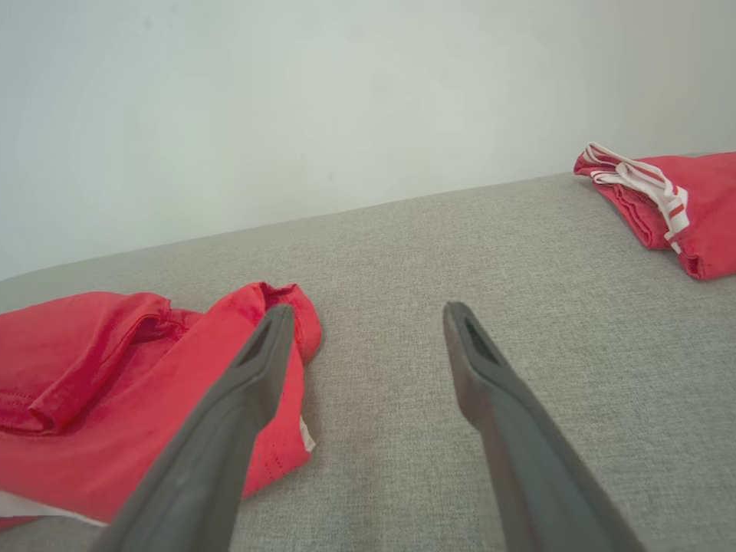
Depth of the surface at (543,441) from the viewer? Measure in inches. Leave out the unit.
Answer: 2.5
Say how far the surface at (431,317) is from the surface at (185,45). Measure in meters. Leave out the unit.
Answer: 0.516
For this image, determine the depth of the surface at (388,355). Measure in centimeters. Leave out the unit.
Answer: 21.5
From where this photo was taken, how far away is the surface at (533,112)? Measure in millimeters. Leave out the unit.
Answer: 508
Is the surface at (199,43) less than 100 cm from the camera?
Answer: yes
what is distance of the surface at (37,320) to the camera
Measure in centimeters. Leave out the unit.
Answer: 25.3
